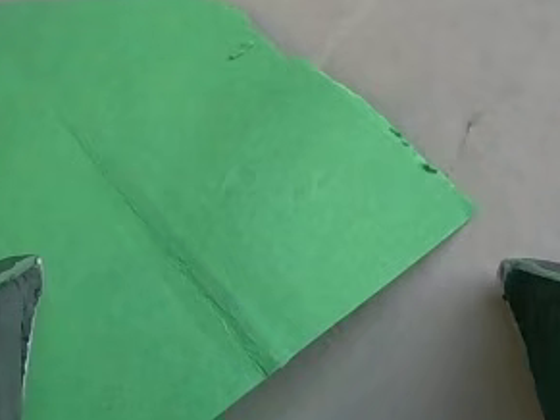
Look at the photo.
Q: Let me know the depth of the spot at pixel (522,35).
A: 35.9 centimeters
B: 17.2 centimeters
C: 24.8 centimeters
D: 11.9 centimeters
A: D
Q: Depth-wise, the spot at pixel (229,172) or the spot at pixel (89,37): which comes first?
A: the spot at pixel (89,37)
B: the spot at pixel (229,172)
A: B
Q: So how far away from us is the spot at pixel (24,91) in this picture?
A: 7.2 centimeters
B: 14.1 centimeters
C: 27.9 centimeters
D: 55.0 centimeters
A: B
